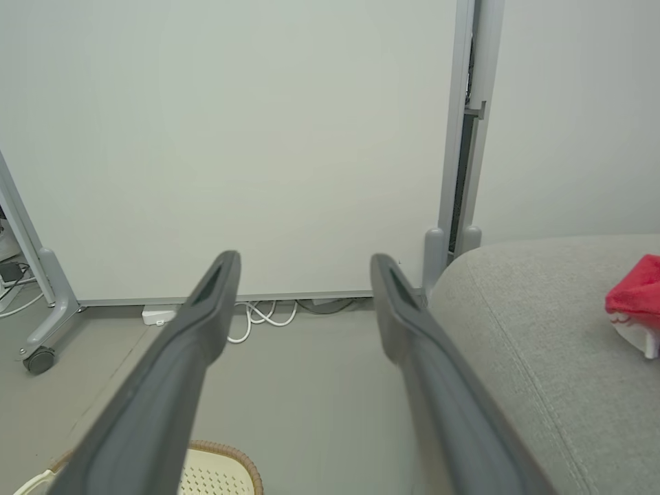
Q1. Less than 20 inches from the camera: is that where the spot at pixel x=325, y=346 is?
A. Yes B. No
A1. B.

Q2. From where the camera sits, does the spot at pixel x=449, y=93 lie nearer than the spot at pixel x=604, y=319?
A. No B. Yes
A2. A.

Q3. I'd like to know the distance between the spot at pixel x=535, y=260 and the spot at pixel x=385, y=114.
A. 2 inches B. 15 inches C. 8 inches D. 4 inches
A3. B.

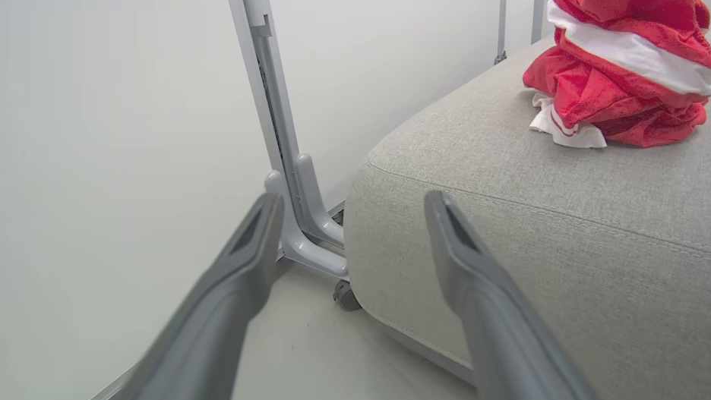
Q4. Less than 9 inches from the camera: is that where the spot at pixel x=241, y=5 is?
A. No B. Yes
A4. A.

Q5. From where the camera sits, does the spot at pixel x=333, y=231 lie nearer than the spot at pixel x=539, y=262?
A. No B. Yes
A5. A.

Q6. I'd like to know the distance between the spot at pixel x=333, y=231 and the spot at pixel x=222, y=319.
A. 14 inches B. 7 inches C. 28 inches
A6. C.

